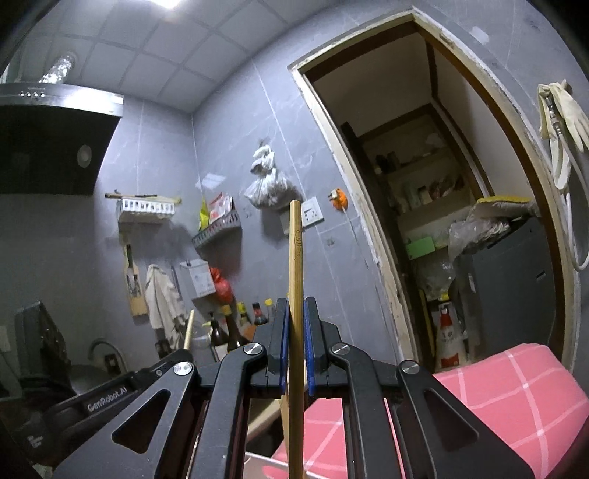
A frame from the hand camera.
What's the camera's distance to the open doorway seen at (423,184), in cm? Just the number. 171.7
What's the camera's distance to the spot at (246,159), in cm? Just the number. 100.6
What's the camera's distance to the spot at (220,221), in cm? Just the number. 93.3
What's the camera's distance to the thicker brown bamboo chopstick seen at (295,251), in cm? Just the number. 13.7
What's the camera's distance to the white slotted wall rack seen at (147,208), in cm? Just the number. 77.2
